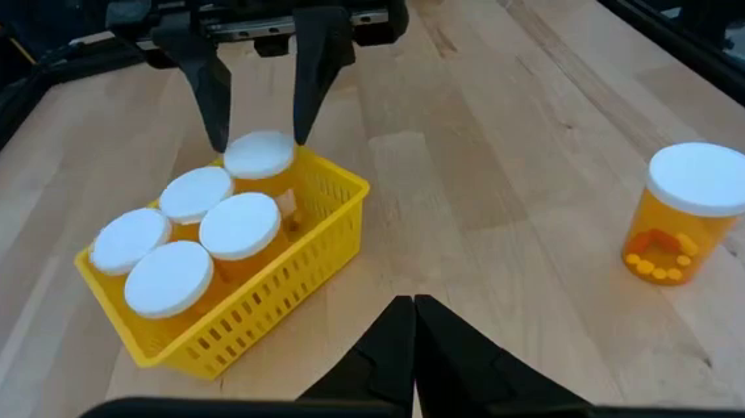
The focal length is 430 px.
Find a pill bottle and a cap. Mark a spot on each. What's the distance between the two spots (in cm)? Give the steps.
Pill bottle: at (706, 183), depth ≈ 19.2 cm
Cap: at (170, 276), depth ≈ 20.8 cm
Gap across the image ≈ 25.4 cm
Depth gap = 20.8 - 19.2 = 1.6 cm
Total distance = sqrt(gap across the image^2 + depth gap^2) = sqrt(25.4^2 + 1.6^2) = 25.5 cm
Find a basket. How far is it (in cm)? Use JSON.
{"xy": [196, 346], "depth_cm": 20.3}
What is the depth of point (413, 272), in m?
0.269
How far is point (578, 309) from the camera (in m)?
0.232
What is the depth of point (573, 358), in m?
0.215
